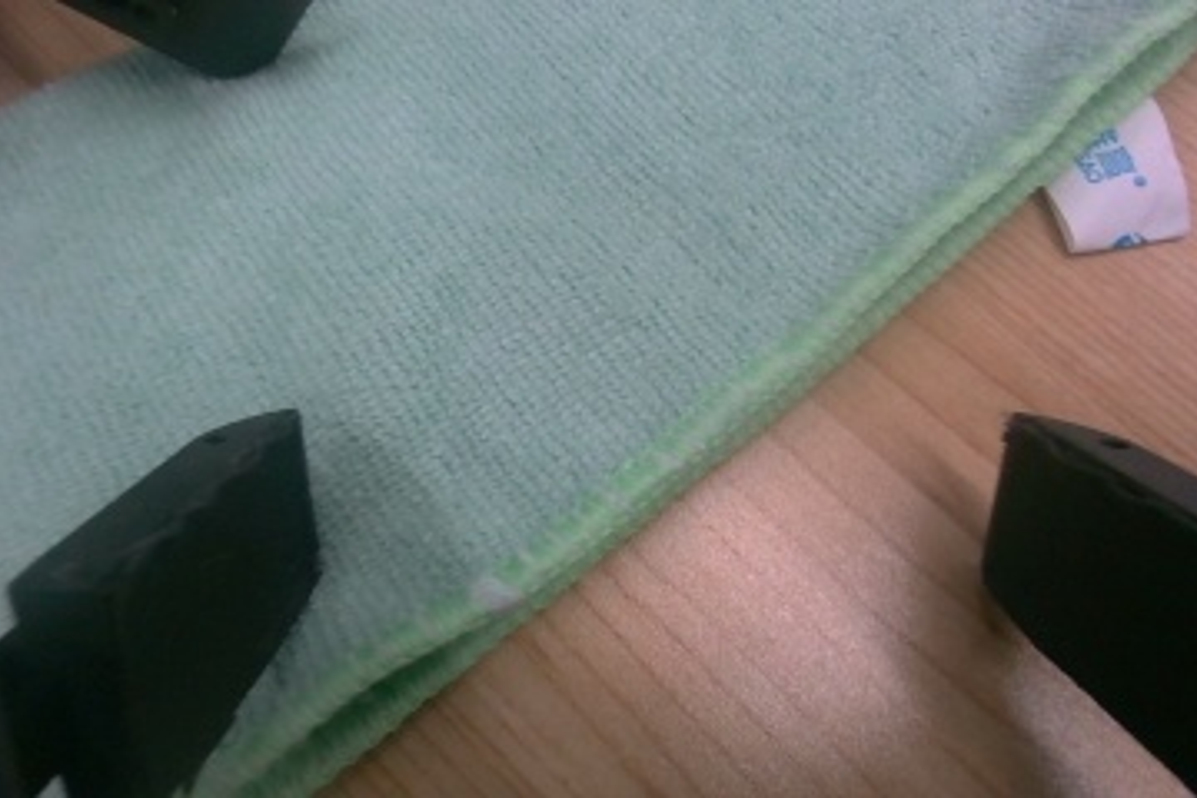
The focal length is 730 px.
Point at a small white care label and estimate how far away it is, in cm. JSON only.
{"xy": [1122, 194], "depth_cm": 11.8}
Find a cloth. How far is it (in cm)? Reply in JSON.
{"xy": [520, 237], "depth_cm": 10.1}
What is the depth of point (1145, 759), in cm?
8.9
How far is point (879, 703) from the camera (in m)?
0.09
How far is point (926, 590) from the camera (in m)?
0.10
